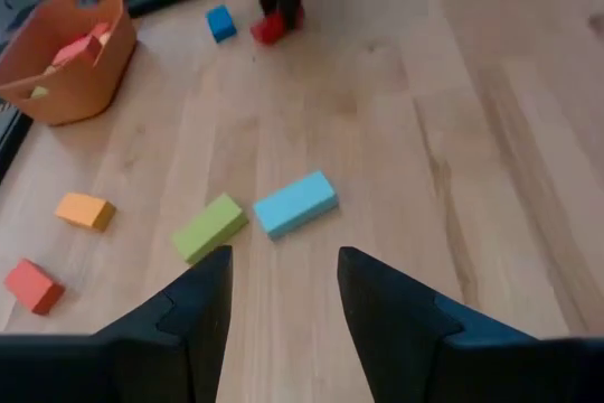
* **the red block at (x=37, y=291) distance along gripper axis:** 6.9 inches
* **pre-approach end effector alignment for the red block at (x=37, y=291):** Left by 7.9 inches, then down by 4.9 inches
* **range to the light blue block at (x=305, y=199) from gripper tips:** 6.7 inches
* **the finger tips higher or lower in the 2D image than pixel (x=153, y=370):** Higher
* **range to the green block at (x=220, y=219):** 11.5 inches
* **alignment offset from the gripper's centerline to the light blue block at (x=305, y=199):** Right by 1.2 inches, then down by 1.4 inches
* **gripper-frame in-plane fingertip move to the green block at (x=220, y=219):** Left by 1.4 inches, then down by 2.2 inches
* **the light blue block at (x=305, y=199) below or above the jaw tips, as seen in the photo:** Above
